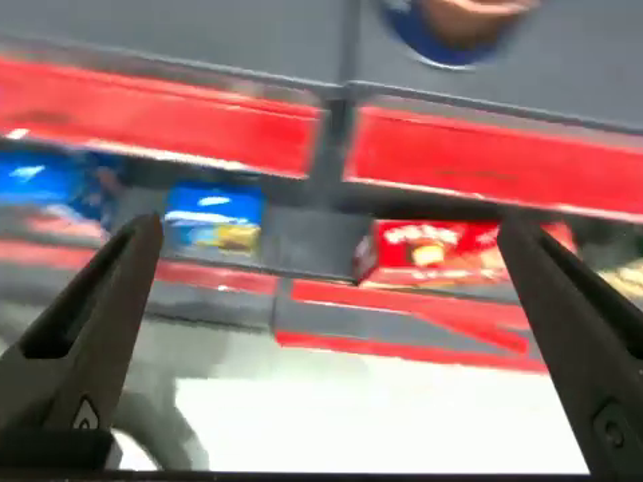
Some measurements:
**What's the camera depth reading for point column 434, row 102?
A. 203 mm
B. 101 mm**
A.

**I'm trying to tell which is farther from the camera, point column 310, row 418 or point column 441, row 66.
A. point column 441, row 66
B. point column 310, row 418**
B.

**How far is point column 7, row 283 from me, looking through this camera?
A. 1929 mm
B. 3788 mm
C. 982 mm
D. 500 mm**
C.

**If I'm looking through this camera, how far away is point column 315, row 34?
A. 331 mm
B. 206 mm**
B.

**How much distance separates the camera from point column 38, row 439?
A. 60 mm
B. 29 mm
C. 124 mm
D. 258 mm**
A.

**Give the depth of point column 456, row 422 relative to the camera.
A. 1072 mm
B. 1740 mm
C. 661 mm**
A.

